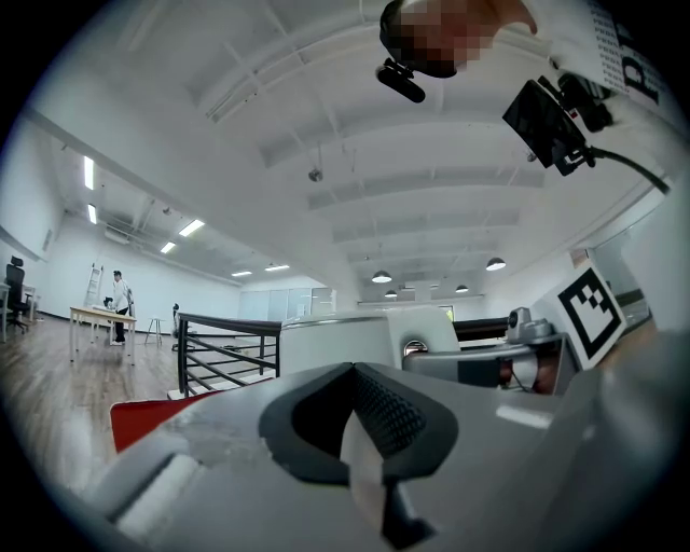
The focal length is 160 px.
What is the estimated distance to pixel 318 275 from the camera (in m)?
3.985

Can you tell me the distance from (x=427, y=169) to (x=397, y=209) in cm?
117.4

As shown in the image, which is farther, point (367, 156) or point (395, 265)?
point (395, 265)

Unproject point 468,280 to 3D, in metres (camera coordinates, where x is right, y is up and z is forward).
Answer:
(5.014, -0.188, 5.716)

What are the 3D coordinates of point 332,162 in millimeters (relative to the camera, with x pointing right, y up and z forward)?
(-223, 1933, 2408)

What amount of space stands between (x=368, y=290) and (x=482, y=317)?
4875 mm

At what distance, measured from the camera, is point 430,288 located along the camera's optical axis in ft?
19.568

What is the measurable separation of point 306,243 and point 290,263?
655mm

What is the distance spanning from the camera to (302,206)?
3.338 m

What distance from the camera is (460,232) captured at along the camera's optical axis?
12.622ft

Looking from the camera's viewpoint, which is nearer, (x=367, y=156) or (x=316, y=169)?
(x=316, y=169)

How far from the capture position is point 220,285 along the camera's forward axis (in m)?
5.303

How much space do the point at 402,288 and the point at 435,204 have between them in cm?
369.7

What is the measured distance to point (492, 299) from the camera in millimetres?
4969

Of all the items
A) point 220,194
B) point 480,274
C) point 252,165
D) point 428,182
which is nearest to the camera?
point 220,194

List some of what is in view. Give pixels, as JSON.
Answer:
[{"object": "kettle", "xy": [322, 343]}, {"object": "person", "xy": [120, 290]}]

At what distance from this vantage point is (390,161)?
2362 mm

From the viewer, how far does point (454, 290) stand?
576.5 cm
